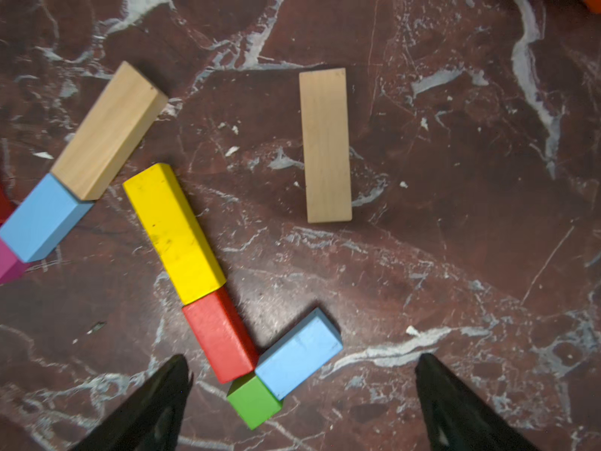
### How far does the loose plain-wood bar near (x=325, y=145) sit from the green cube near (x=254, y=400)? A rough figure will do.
176 mm

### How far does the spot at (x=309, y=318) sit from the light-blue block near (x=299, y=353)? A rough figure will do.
24 mm

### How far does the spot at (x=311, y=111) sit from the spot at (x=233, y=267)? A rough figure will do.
117 mm

